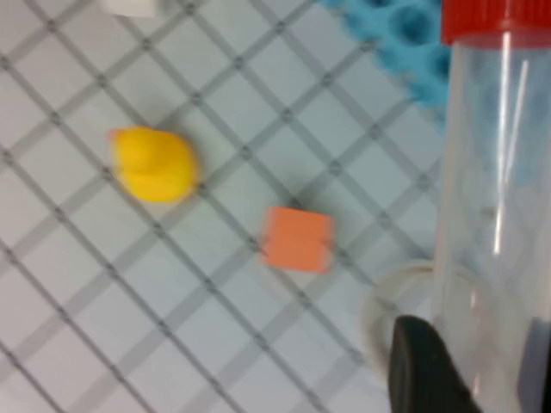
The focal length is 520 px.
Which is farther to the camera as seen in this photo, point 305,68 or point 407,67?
point 305,68

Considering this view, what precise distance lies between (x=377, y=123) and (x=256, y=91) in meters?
0.091

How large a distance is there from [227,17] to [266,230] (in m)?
0.161

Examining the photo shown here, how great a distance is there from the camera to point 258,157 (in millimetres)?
372

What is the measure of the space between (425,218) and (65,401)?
0.271m

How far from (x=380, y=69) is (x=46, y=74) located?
0.240m

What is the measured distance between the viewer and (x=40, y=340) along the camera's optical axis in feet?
1.106

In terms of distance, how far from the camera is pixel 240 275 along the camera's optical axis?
355mm

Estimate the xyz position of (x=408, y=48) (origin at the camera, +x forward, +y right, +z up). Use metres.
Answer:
(0.345, 0.092, 0.108)

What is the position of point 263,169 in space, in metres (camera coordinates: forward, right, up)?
(0.371, -0.003, 0.031)

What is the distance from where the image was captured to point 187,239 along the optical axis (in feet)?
1.168

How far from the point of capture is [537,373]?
0.352 feet

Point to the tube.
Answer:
(496,198)

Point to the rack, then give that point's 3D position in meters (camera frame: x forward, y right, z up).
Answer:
[405, 35], at (0.351, 0.092, 0.119)

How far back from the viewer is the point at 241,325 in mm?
349

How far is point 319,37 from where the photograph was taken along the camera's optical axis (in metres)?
0.390

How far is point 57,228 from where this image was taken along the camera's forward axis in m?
0.349
